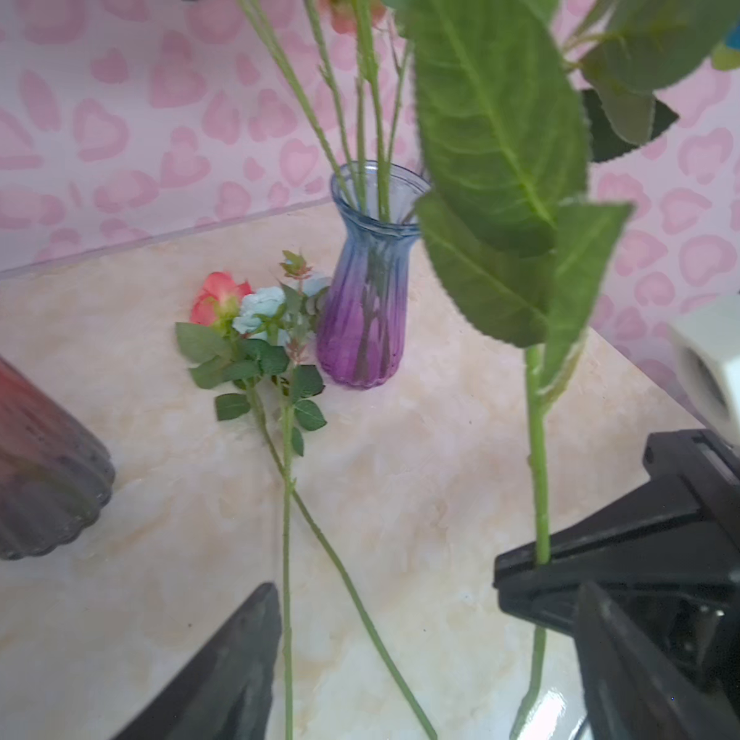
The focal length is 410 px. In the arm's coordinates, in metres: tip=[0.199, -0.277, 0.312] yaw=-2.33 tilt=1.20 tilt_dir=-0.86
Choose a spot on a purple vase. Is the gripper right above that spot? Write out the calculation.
Purple vase: at (360, 307)
Going straight down, the gripper lands at: (321, 717)
Offset right in the image: about -0.016 m (measured in the arm's xy plane; from this camera angle, the point appears right of the landing spot)
Offset up in the image: about 0.298 m
Image right, in the arm's axes = (cos(yaw), sin(yaw)) = (cos(-2.33), sin(-2.33)) = (-0.688, -0.725)
Image up, in the arm's axes = (-sin(yaw), cos(yaw)) = (0.725, -0.688)
Move = offset right * image right + offset up * image up = -0.016 * (-0.688, -0.725) + 0.298 * (0.725, -0.688) = (0.227, -0.193) m
Target = tip + move = (0.199, -0.277) + (0.227, -0.193) = (0.426, -0.470) m
Distance to move = sqrt(0.227^2 + (-0.193)^2) = 0.298 m
Lined up (within 0.02 m)? 0.298 >= 0.02, so no
